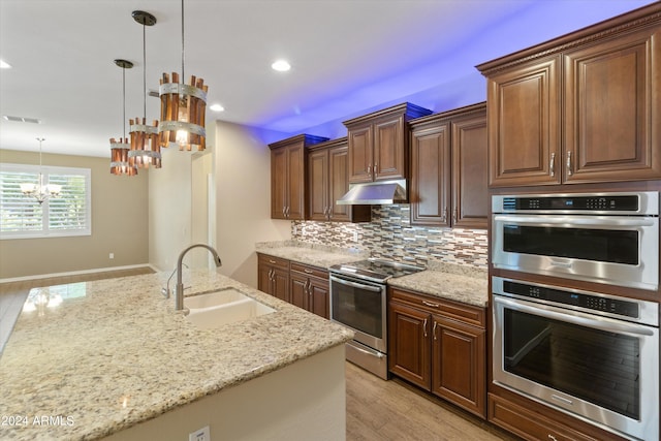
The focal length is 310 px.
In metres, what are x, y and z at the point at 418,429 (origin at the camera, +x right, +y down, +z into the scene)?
(0.64, 1.51, 2.26)

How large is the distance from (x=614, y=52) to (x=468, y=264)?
1.79 m

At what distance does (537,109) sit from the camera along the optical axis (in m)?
1.92

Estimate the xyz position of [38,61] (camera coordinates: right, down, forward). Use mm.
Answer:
(-2467, -1345, 2643)

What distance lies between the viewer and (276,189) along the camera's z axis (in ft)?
15.6

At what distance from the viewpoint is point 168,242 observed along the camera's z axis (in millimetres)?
6527

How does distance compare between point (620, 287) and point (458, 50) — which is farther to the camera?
point (458, 50)

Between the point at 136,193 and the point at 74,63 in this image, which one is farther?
the point at 136,193

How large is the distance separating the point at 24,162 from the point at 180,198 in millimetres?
3779

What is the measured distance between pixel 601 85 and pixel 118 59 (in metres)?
3.41

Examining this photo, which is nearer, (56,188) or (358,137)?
(358,137)

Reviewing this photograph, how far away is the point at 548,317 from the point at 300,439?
1590 mm

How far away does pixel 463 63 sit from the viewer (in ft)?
8.93

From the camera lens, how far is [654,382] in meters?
1.55

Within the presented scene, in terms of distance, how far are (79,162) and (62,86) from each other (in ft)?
16.2

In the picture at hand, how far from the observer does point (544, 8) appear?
2.00 meters

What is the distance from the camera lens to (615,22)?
5.32 feet

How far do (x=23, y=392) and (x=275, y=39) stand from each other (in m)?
2.38

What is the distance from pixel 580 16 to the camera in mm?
2096

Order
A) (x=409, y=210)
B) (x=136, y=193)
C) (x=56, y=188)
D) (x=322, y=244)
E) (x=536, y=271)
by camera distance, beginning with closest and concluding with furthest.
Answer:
(x=536, y=271) < (x=409, y=210) < (x=322, y=244) < (x=56, y=188) < (x=136, y=193)

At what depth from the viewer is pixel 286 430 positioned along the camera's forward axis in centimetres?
129

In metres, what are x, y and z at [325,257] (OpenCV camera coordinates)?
(-0.06, 0.47, 3.94)

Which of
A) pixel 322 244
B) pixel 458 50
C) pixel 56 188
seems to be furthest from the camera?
pixel 56 188
